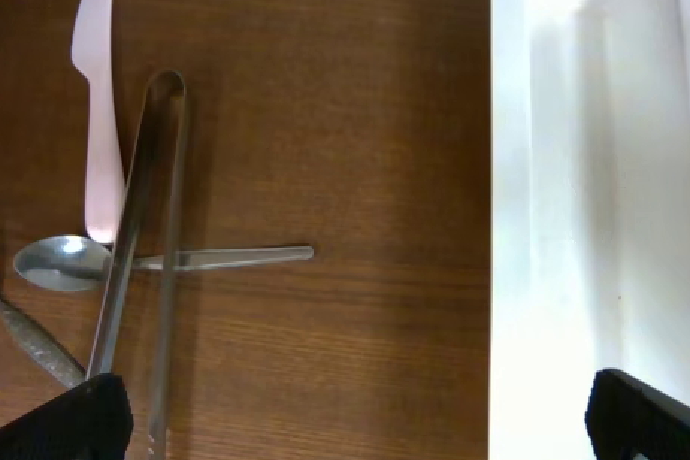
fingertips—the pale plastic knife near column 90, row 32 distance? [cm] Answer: ~28.1 cm
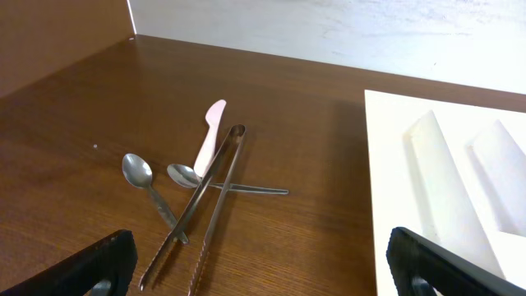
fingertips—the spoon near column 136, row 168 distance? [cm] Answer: ~25.0 cm
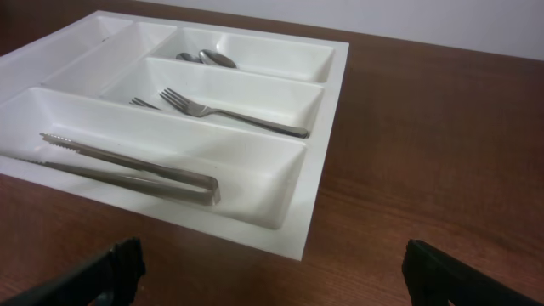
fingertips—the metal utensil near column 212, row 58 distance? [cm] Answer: ~37.1 cm
